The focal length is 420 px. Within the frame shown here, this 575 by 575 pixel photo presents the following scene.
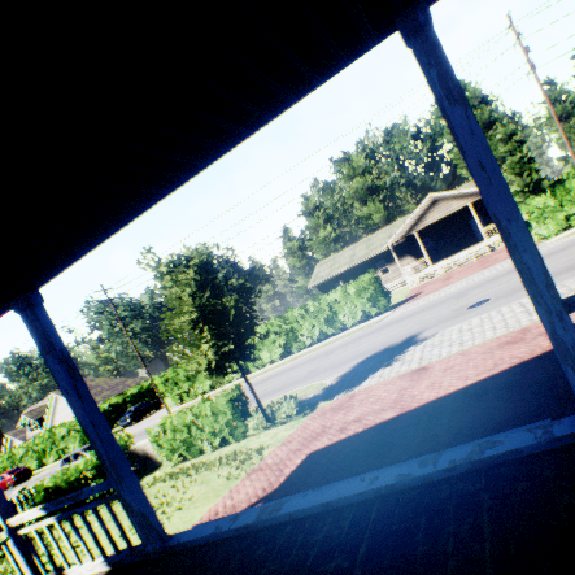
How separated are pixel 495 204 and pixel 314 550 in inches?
126

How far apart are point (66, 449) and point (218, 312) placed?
132 ft

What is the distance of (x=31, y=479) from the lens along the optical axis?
4051cm

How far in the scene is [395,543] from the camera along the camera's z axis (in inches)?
118

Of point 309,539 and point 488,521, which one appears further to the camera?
point 309,539

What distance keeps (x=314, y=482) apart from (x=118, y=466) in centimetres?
338

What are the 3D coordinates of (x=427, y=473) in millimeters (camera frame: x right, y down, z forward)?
(1260, 1675, 3535)

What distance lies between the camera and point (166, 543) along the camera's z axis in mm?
5032

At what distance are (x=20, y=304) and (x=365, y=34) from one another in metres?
4.65

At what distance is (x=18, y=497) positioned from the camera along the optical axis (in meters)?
13.8

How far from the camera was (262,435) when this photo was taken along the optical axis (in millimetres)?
13455

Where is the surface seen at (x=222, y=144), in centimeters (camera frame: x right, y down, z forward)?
(-55, -123, 378)

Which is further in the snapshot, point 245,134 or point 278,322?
point 278,322

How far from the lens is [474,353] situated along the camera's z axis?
35.3 ft

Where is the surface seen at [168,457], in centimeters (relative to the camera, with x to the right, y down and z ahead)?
(-455, 660, 1617)

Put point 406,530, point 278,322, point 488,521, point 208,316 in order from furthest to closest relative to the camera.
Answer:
1. point 278,322
2. point 208,316
3. point 406,530
4. point 488,521

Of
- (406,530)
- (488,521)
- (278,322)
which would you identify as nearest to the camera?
(488,521)

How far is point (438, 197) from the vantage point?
34930 millimetres

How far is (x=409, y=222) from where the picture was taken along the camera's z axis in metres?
36.2

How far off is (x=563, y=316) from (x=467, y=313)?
1421 cm

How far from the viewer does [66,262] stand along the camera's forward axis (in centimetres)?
482

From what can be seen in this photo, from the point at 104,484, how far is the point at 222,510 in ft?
11.2
